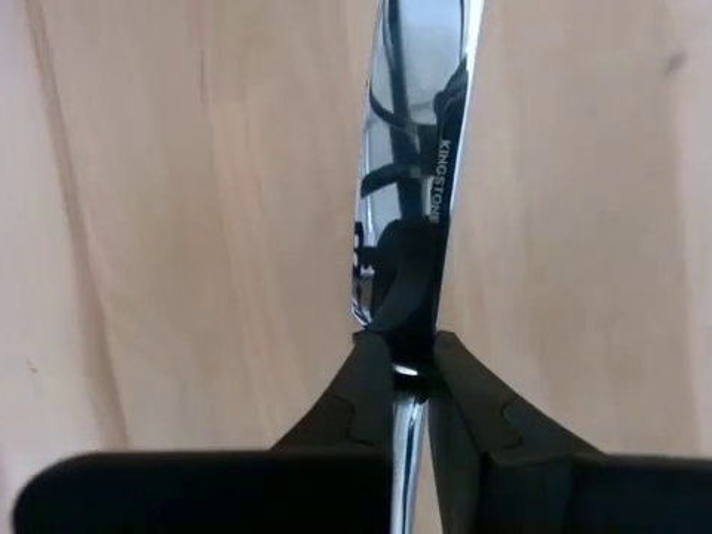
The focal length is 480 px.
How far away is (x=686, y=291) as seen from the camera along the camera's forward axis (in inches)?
5.64

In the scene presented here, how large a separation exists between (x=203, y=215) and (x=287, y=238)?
0.089ft

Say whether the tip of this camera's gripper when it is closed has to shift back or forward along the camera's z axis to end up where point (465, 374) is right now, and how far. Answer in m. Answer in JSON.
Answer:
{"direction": "back", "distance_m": 0.027}

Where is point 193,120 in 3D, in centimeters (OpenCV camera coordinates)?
(-5.0, -4.5, 14.7)

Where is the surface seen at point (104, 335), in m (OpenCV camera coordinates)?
(-0.082, 0.023, 0.157)

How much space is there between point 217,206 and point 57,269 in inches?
2.27

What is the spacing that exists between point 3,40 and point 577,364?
0.204m

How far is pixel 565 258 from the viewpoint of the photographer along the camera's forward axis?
5.69 inches

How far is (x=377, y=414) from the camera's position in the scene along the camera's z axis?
6.7 cm

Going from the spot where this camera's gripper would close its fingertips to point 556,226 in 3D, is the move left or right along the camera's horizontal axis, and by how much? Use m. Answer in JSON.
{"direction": "right", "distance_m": 0.049}

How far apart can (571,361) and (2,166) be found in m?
0.190

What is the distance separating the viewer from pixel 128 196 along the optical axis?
0.151 m

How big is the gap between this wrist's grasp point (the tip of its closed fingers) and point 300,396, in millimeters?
59

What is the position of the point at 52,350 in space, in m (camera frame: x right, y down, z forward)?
(-0.101, 0.028, 0.159)

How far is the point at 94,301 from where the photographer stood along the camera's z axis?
156mm

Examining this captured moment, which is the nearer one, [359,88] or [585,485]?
[585,485]

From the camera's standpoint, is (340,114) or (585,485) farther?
(340,114)

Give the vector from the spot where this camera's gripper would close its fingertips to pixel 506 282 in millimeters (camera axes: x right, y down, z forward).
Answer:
(34, -15, 38)

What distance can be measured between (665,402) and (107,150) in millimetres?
192

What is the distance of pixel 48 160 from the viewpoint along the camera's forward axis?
0.152 metres

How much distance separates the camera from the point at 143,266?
15.3 cm

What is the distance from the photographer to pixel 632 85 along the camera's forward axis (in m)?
0.138

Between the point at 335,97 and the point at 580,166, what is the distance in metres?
0.076

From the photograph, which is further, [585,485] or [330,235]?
[330,235]

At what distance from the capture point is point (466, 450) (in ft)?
0.215
